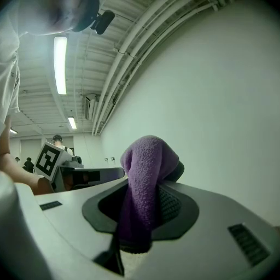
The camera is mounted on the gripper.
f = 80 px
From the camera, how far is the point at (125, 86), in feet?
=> roughly 4.9 feet
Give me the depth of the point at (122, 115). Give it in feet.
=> roughly 6.2 feet
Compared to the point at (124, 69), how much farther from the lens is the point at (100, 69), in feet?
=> roughly 0.6 feet
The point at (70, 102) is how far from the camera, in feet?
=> roughly 6.1 feet
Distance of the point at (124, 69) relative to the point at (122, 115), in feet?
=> roughly 3.2 feet
